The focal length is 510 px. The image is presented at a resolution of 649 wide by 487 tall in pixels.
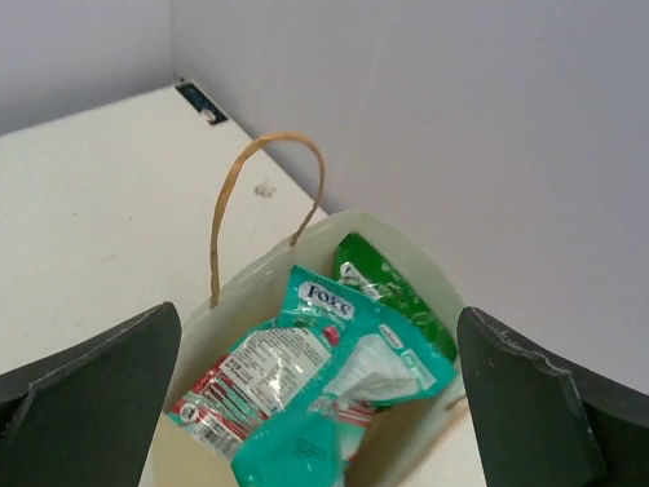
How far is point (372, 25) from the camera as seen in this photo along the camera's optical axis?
55.2cm

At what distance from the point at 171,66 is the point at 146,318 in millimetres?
840

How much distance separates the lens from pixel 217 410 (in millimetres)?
322

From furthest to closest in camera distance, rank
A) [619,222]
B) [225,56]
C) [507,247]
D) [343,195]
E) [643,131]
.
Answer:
[225,56] > [343,195] > [507,247] > [619,222] > [643,131]

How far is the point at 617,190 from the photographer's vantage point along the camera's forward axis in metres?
0.43

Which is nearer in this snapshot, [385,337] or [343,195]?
[385,337]

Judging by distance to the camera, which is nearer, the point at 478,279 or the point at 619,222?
the point at 619,222

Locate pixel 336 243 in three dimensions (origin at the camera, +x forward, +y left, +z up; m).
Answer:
(0.404, -0.010, 0.000)

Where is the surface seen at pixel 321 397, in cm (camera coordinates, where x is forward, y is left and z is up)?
(32.6, 0.2, -10.0)

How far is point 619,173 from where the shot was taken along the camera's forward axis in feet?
1.38

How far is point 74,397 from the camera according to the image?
9.1 cm

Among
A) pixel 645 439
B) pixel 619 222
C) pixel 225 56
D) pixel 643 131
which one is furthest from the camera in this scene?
pixel 225 56

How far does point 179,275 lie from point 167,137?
0.833 ft

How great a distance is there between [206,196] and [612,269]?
1.677 ft

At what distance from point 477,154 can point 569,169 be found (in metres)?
0.10

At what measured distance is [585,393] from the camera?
82 mm

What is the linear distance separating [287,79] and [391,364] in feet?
1.55

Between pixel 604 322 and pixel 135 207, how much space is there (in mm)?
575

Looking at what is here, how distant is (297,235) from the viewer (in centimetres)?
37.0

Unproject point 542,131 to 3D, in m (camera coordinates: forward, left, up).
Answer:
(0.457, -0.199, 0.102)

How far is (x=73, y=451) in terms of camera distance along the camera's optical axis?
3.57 inches

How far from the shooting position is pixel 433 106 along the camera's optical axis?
0.54 meters

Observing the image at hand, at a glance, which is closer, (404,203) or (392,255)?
(392,255)
